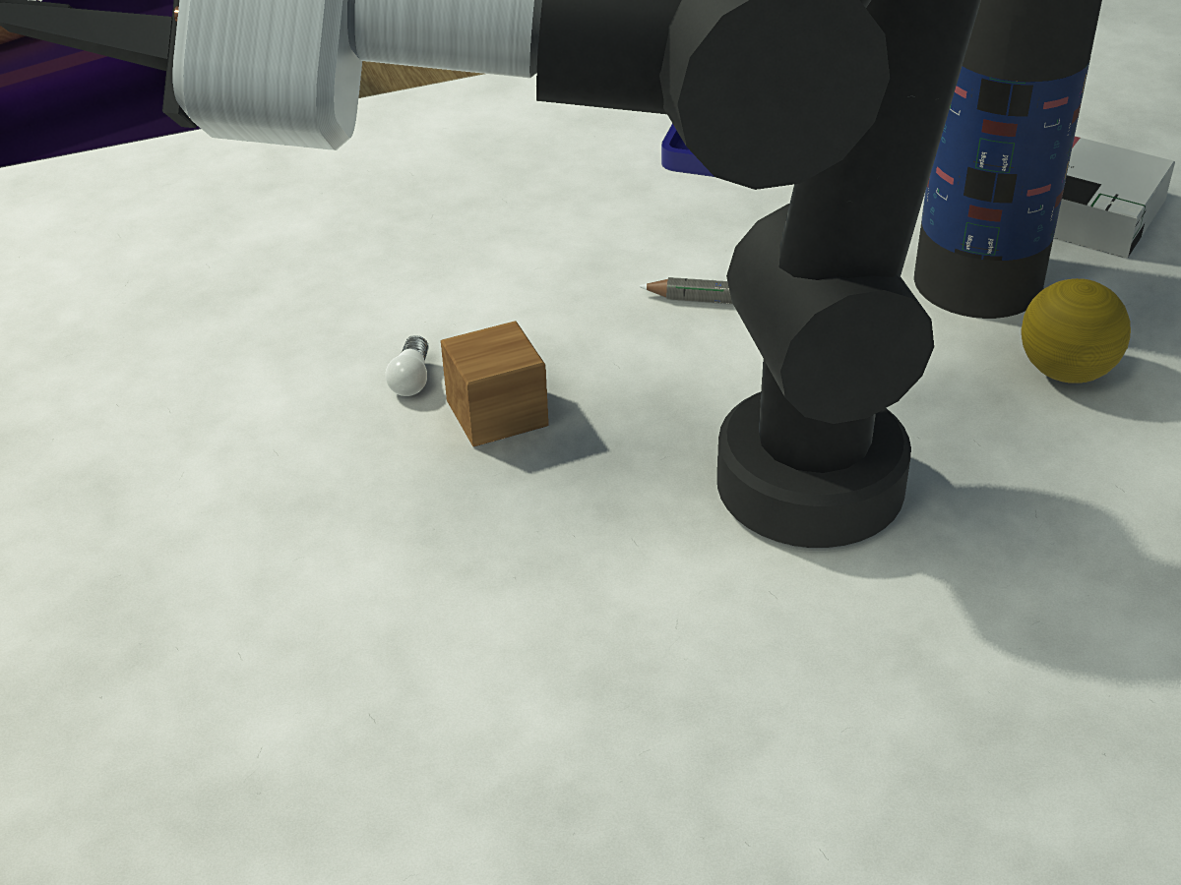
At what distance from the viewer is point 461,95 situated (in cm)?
111.3

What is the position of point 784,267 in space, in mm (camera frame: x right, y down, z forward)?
(87, -78, 678)

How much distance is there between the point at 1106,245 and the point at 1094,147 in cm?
8.2

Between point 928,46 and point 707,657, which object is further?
point 707,657

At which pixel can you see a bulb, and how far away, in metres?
(408,368), 0.824 metres

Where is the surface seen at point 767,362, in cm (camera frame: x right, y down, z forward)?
(8.1, -3.7, 69.3)

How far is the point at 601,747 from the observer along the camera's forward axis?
2.128 feet

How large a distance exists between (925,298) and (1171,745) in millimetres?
338

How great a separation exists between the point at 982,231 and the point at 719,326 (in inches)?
6.16

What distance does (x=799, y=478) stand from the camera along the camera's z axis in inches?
28.60

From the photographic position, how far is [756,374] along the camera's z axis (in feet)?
2.781

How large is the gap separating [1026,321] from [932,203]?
0.094 meters

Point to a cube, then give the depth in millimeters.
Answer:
(495,383), 783 millimeters

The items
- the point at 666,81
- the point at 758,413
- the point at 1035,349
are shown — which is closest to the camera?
the point at 666,81

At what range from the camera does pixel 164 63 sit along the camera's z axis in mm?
517

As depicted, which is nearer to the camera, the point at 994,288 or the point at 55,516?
the point at 55,516

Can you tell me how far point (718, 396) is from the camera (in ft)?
2.732

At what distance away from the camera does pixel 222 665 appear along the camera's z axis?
0.689 meters

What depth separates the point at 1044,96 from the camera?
794 millimetres
